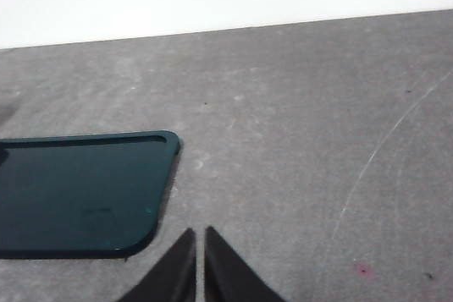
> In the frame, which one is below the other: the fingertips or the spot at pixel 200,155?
In the frame, the fingertips are below the spot at pixel 200,155.
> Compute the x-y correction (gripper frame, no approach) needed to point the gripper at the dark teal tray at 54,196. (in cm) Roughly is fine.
In the gripper frame, pointing the fingers straight at the dark teal tray at 54,196 calls for a shift of 13cm left and 9cm down.
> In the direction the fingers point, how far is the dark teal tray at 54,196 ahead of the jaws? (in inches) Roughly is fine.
The forward distance from the fingertips along the approach axis to the dark teal tray at 54,196 is 8in.
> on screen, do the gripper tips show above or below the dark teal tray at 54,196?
The gripper tips appear below the dark teal tray at 54,196 in the photo.
